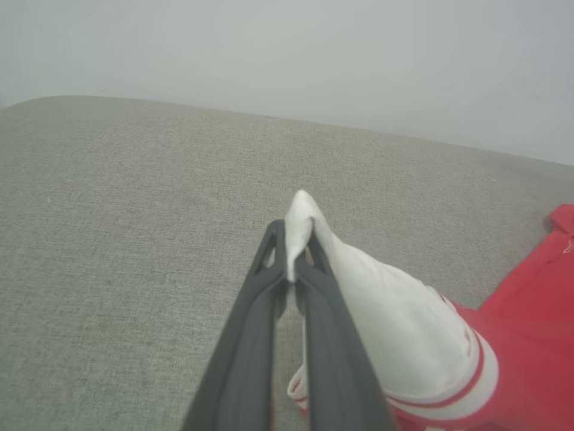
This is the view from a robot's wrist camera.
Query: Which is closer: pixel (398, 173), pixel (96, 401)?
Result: pixel (96, 401)
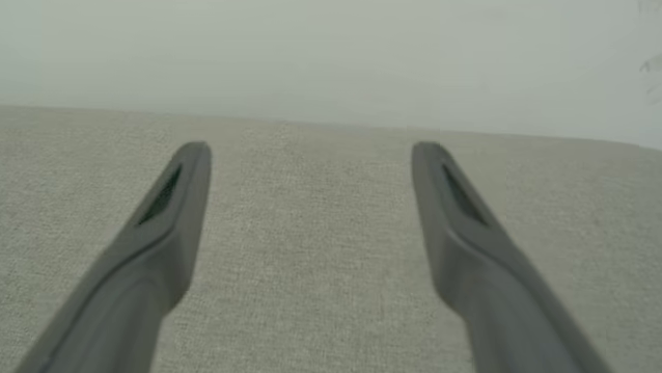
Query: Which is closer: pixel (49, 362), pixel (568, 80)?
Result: pixel (49, 362)
